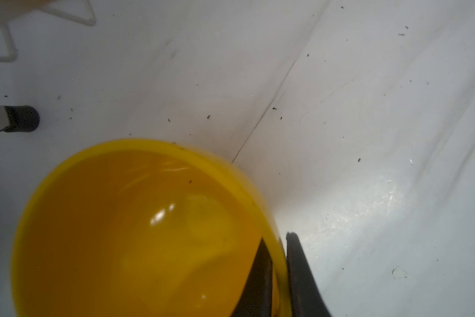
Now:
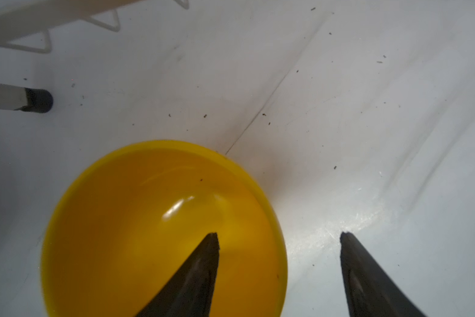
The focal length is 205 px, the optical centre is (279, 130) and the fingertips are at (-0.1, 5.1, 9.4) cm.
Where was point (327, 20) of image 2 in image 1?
out of view
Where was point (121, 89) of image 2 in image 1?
[110, 95]
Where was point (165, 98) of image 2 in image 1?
[161, 102]
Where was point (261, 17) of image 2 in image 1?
out of view
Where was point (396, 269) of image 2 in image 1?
[433, 264]
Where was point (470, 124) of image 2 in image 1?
out of view
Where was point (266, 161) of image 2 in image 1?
[281, 159]
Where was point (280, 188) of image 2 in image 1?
[298, 189]
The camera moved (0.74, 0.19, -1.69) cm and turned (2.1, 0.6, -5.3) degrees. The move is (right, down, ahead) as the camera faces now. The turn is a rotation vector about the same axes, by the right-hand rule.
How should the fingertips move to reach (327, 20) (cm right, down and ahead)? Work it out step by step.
In image 1: out of view, so can't triangulate
Depth by eye ~ 14.7 cm
Right of the camera ~ 3.4 cm
Down from the camera ~ -7.3 cm
From the fingertips = (right, down, depth) - fingertips = (3.4, -7.3, 14.7) - (-0.1, 5.1, 9.4) = (3.5, -12.4, 5.3) cm
If I closed now, would that point be between the fingertips? no
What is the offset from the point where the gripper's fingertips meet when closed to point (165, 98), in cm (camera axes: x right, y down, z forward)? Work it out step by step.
In image 1: (161, 102)
Lens distortion: small
Corrected for the turn = (161, 102) rotated by (-2.1, -0.6, 5.3) degrees = (162, 99)
Parallax in x = 162 - 165 = -3 px, too small to triangulate
Depth by eye ~ 14.8 cm
Right of the camera ~ -8.3 cm
Down from the camera ~ -2.1 cm
From the fingertips = (right, down, depth) - fingertips = (-8.3, -2.1, 14.8) - (-0.1, 5.1, 9.4) = (-8.2, -7.2, 5.4) cm
If I closed now, would that point be between the fingertips? no
